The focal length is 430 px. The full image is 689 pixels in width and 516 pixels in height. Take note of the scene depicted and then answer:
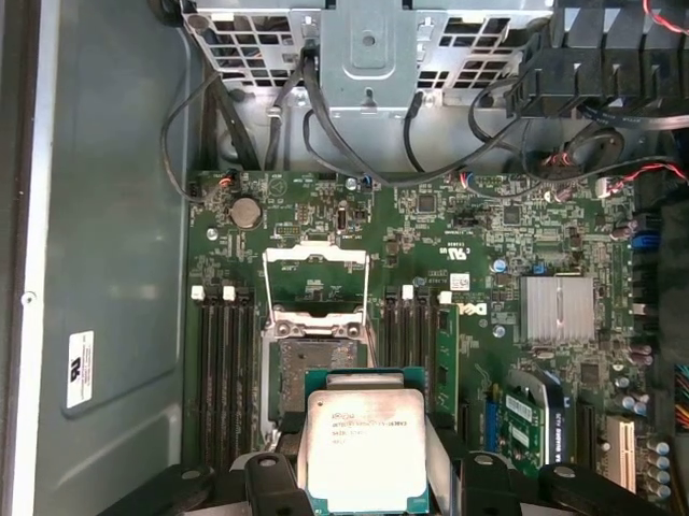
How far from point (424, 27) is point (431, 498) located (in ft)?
0.74

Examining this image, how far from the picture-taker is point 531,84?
0.22m

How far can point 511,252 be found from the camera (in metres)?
0.29

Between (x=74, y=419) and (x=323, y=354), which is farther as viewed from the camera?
(x=323, y=354)

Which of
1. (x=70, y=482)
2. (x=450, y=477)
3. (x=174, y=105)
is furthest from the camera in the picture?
(x=174, y=105)

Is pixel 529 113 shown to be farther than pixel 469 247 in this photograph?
No

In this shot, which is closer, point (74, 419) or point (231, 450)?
point (74, 419)

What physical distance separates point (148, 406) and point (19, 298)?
12.3cm

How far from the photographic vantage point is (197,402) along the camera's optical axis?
0.923 ft

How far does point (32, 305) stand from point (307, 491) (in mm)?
115

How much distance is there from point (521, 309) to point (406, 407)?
0.16m

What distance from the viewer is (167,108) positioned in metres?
0.26

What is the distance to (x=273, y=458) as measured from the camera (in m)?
0.11

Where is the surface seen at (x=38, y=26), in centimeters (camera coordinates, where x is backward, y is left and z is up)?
(-14.6, 10.5, 8.2)

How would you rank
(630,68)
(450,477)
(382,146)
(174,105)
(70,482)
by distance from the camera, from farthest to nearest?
(382,146) → (174,105) → (630,68) → (70,482) → (450,477)

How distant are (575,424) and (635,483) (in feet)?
0.18

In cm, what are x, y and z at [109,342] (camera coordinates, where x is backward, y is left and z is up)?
(-20.1, 11.0, -3.8)

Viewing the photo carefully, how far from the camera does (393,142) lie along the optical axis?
0.30 m

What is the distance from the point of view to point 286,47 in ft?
0.83

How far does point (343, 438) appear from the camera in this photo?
0.505 feet

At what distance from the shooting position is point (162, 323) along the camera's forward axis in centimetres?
25.8

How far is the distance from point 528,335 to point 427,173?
125 mm

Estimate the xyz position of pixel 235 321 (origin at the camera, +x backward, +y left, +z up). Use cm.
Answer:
(-28.6, 7.1, -4.0)
